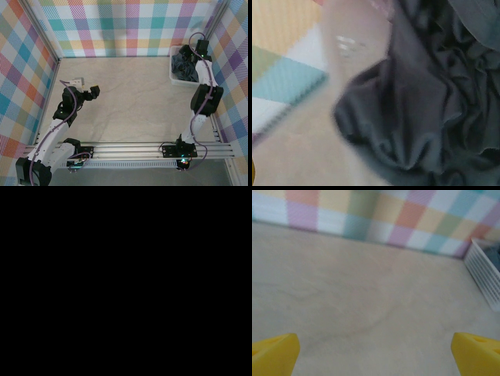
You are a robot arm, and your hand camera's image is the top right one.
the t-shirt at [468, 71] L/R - Right
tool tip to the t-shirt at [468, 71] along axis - 0.12 metres
